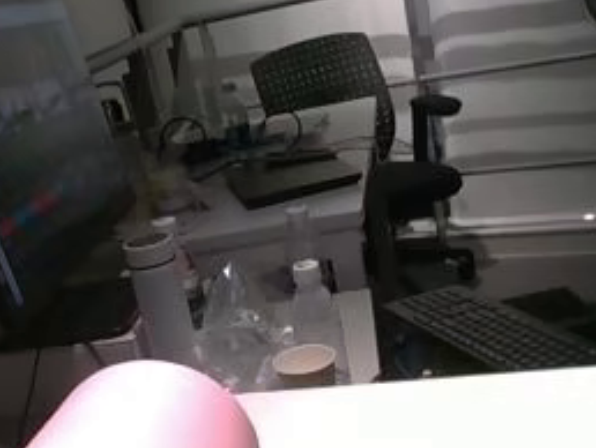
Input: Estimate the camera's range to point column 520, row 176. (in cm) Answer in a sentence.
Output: In camera coordinates, point column 520, row 176 has a depth of 318.2 centimeters.
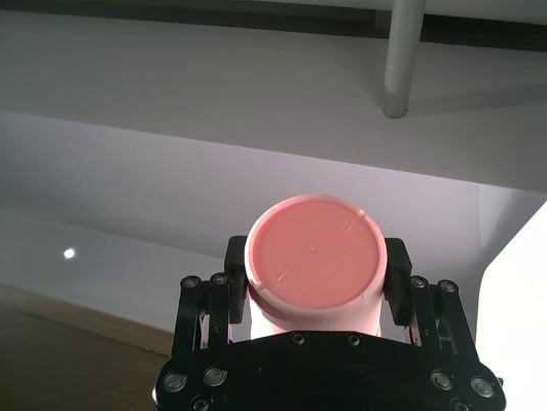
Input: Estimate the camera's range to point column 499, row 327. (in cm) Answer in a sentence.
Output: In camera coordinates, point column 499, row 327 has a depth of 62.7 centimeters.
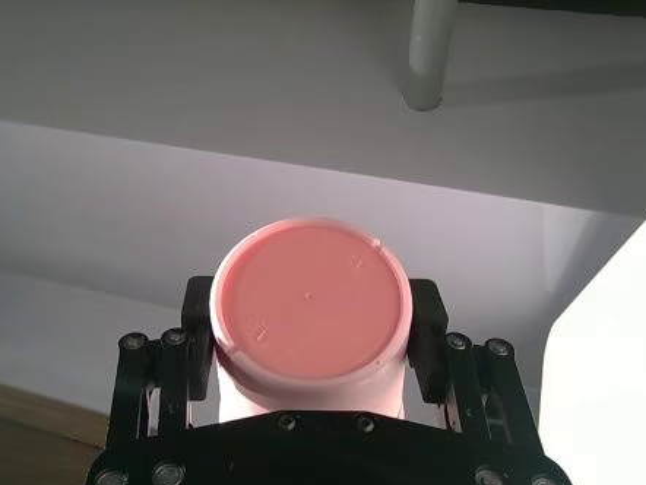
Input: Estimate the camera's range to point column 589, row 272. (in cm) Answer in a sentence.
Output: In camera coordinates, point column 589, row 272 has a depth of 75.5 centimeters.
